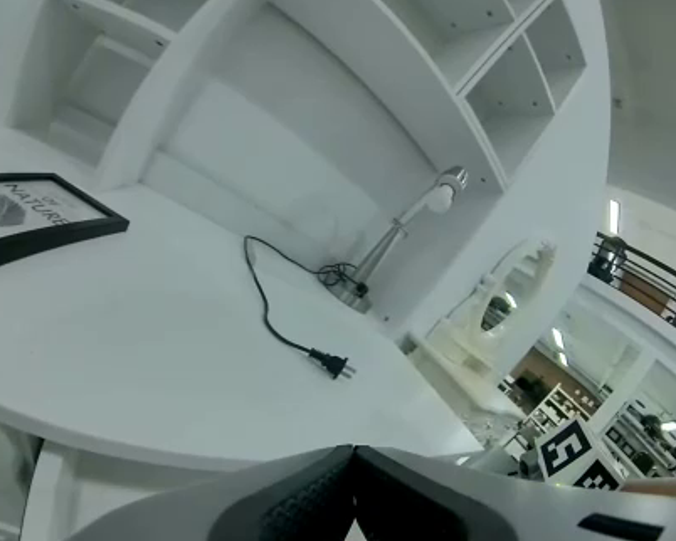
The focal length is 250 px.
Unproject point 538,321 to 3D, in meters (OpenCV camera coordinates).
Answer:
(1.500, 0.328, 1.553)

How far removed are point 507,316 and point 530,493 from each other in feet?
5.429

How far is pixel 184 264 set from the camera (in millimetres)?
307

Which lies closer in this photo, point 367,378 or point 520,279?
point 367,378

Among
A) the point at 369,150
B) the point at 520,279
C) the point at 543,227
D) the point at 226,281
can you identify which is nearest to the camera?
the point at 226,281

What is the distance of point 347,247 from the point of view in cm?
78.9

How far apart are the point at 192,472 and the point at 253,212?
0.599m

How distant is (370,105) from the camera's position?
25.22 inches

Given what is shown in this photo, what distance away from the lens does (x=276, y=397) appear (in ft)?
0.646

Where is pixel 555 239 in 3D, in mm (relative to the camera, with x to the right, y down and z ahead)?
(1257, -235, 1217)

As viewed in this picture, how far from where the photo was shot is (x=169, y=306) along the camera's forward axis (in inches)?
8.46

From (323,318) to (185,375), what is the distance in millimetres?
314

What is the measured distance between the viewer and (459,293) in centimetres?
108.1

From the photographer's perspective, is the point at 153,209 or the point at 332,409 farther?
the point at 153,209

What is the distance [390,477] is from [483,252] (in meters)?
1.150

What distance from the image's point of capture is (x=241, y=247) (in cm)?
53.1

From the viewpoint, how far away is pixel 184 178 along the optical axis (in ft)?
1.767

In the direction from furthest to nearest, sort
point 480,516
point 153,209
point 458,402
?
point 458,402, point 153,209, point 480,516

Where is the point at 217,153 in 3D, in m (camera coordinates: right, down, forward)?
(-0.279, -0.281, 0.564)

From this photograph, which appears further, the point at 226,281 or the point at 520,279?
the point at 520,279

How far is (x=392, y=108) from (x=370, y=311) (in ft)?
1.891

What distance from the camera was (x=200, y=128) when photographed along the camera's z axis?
528 mm

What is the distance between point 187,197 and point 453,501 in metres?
0.675
